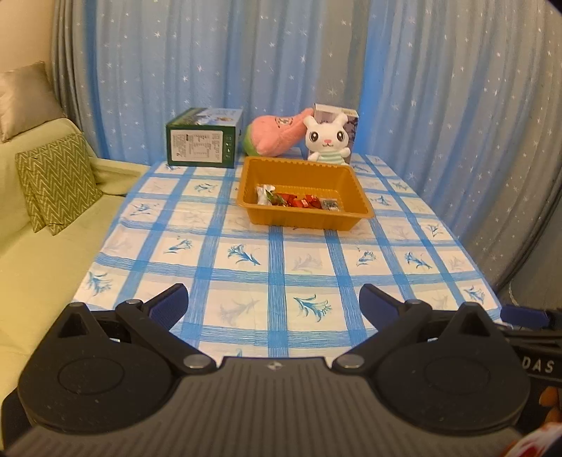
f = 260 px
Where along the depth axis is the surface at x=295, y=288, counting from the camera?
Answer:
41.5 centimeters
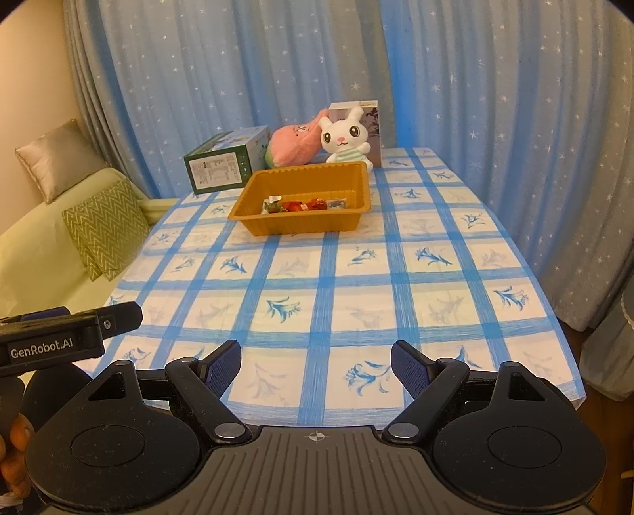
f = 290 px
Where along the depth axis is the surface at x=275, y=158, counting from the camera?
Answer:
77.3 centimeters
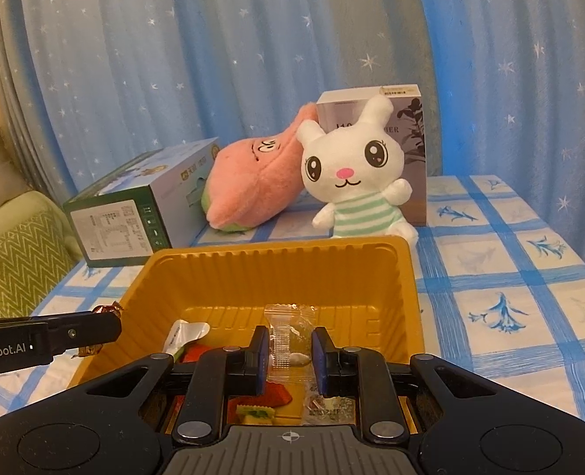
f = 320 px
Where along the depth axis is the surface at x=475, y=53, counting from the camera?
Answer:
47.1 centimeters
